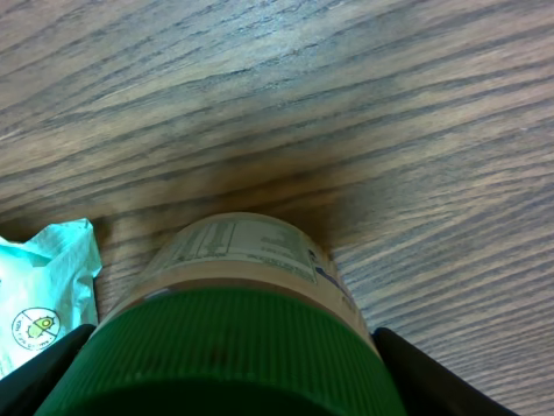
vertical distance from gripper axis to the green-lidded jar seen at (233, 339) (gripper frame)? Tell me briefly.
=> Target offset 1.1 inches up.
